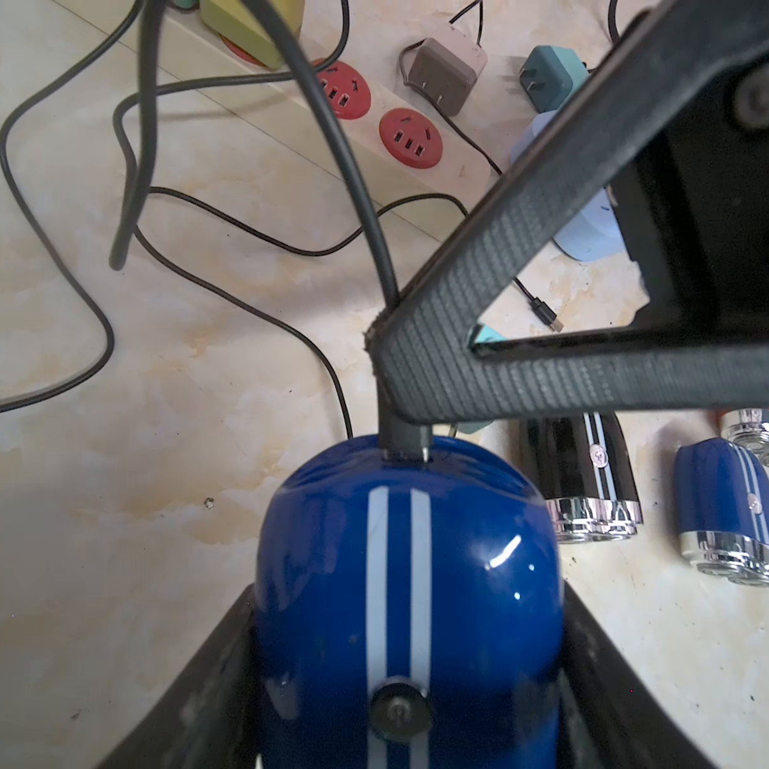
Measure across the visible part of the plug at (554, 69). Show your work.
Actual size ≈ 4.9 cm
Edge pixels: (528, 96), (573, 50)
Size in pixels = √((573 - 528)² + (96 - 50)²) = 64 px
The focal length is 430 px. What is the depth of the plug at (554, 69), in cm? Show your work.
Distance = focal length × actual size / size in pixels = 430 × 4.9 / 64 = 32.9 cm
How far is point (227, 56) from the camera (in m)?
0.203
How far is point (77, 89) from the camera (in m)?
0.202
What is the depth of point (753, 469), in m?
0.242
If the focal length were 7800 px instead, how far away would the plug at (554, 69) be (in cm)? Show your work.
Distance = focal length × actual size / size in pixels = 7800 × 4.9 / 64 = 597.2 cm
